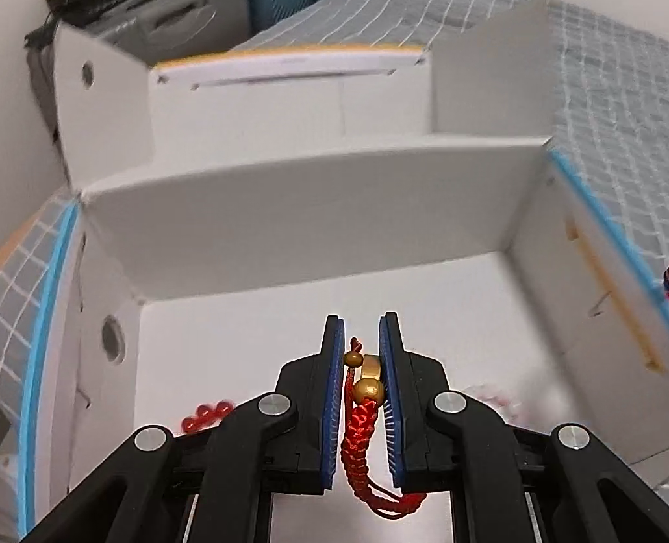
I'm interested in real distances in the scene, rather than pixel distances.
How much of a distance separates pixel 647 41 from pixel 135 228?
1237mm

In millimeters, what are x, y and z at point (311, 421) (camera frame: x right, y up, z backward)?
(-5, -30, -76)

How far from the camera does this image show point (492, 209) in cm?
29.5

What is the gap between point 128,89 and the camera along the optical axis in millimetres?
319

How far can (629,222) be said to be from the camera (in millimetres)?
362

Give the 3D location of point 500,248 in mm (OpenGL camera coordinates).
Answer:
(149, 19, -337)

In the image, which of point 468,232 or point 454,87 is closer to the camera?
point 468,232

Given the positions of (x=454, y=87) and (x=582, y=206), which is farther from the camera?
(x=454, y=87)

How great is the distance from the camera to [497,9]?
30.45 inches

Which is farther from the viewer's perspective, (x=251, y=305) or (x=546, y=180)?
(x=251, y=305)

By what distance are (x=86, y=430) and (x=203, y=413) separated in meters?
0.081

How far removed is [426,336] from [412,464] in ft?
0.769

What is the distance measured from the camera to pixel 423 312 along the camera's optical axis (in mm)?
304

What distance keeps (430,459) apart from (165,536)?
4.9 centimetres

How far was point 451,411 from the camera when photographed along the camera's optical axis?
0.072 metres

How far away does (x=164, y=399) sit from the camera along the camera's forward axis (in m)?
0.257

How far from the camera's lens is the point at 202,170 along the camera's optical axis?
222 mm
